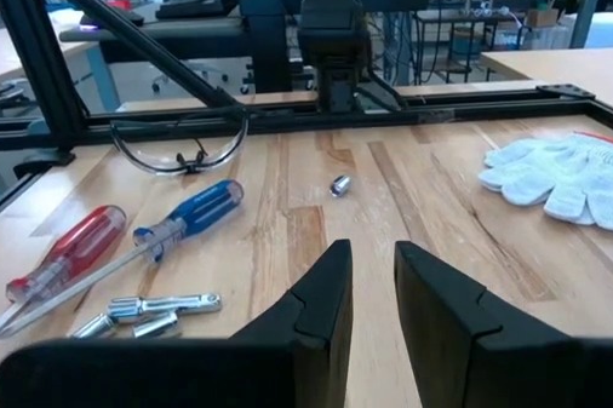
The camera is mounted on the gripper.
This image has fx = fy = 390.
Reaching the silver socket near (161, 325) means the fingers travel 12.3 centimeters to the left, 11.0 centimeters down and 10.5 centimeters forward.
